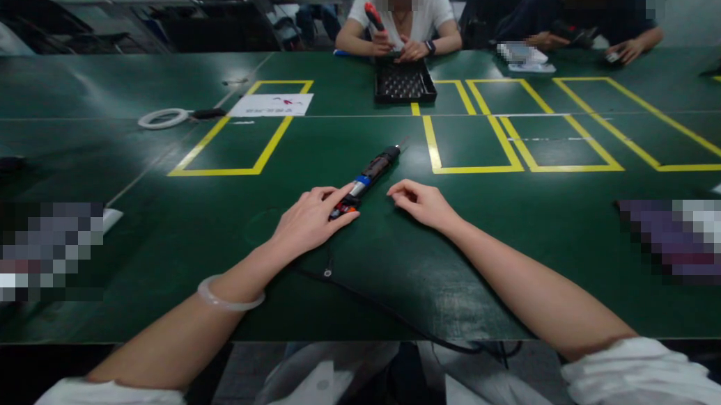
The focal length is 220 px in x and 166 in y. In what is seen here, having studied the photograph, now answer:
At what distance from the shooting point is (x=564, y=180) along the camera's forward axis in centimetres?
36.8

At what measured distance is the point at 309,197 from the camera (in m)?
0.365

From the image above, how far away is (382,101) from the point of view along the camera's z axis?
638 millimetres

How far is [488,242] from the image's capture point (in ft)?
0.903

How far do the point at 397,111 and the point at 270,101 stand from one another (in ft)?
1.293

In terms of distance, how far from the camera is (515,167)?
405mm

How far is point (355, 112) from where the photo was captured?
2.027ft

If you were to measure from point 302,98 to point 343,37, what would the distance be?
1.724 feet

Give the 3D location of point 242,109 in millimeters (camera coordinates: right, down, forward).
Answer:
(-342, -368, 696)

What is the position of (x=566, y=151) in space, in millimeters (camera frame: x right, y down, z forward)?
(467, -152, 415)

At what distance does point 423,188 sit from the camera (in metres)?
0.324

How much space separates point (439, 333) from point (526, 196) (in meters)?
0.324

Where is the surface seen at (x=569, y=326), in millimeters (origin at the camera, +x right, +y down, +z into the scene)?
(203, 161, 198)

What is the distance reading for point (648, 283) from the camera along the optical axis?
287mm

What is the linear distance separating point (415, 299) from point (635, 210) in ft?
1.357

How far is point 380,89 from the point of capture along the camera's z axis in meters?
0.675

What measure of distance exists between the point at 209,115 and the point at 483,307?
2.942 ft

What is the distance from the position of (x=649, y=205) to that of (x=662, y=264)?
0.406ft
